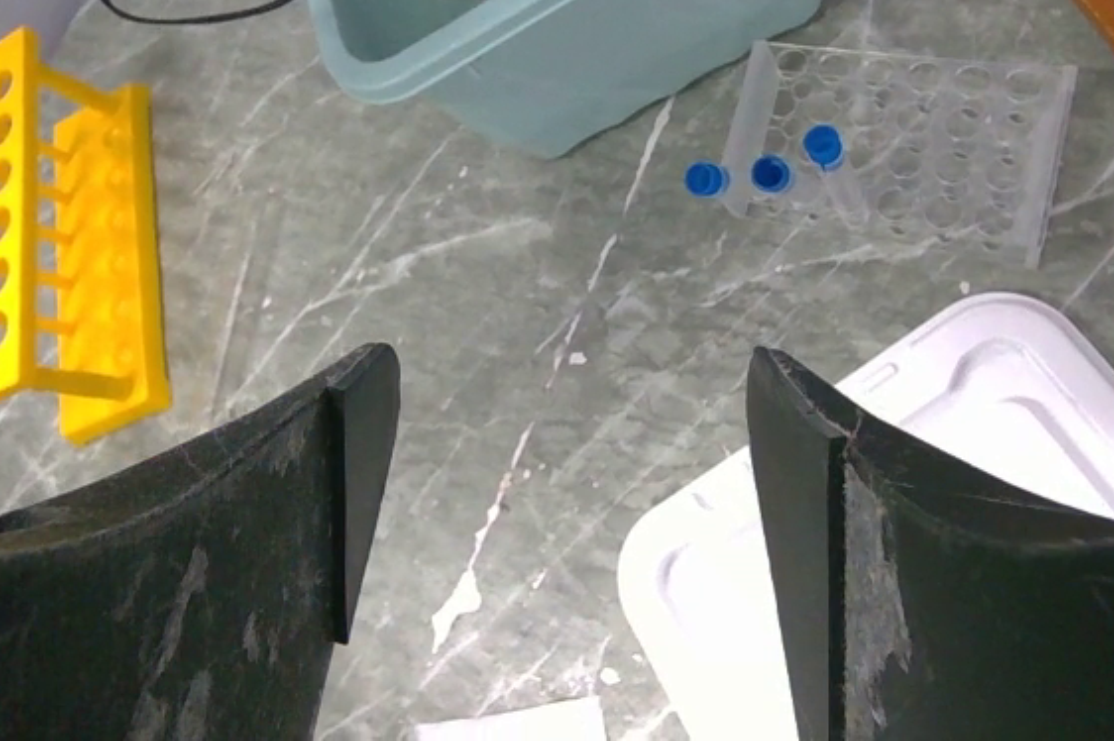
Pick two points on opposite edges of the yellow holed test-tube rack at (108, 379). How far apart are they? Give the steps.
True span ≈ 23.3 cm
Edge pixels: (40, 62), (69, 438)
Span in the image = √((69 - 40)² + (438 - 62)²) = 377 px
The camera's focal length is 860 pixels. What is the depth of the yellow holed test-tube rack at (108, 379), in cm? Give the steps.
Distance = focal length × true span / span in the image = 860 × 23.3 / 377 = 53.2 cm
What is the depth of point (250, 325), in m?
0.50
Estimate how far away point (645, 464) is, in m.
0.39
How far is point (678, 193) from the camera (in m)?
0.42
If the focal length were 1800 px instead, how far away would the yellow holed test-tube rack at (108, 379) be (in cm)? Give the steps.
Distance = focal length × true span / span in the image = 1800 × 23.3 / 377 = 111.2 cm
